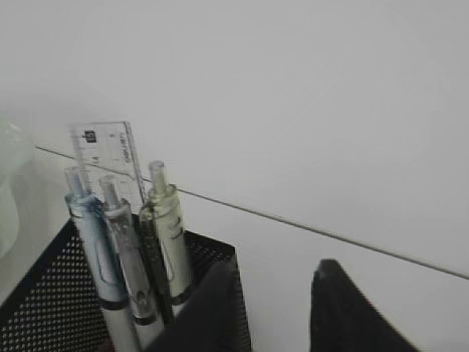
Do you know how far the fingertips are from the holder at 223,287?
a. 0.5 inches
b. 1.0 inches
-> b
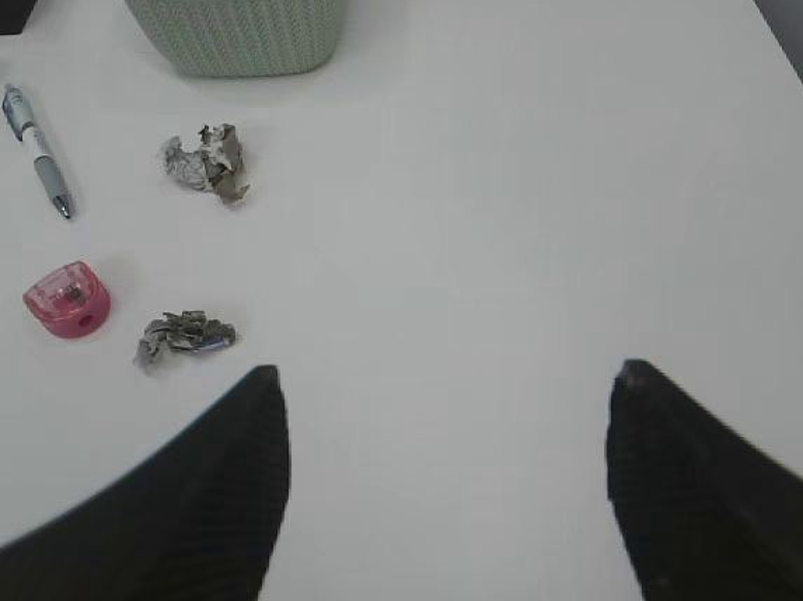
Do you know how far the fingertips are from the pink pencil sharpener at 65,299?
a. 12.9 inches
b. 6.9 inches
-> a
